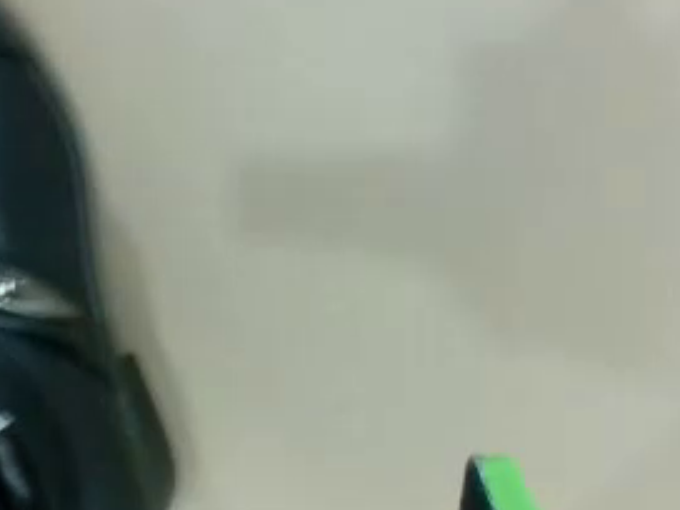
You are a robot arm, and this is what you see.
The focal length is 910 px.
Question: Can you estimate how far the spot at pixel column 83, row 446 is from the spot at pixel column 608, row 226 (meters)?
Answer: ~0.191 m

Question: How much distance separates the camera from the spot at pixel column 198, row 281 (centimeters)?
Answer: ~32.9 cm

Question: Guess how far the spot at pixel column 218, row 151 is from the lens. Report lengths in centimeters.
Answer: ~31.4 cm

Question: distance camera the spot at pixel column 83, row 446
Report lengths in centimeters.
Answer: ~27.7 cm

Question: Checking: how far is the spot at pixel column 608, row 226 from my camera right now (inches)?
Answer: ~12.1 in

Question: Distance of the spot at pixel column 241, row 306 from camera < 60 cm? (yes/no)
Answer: yes

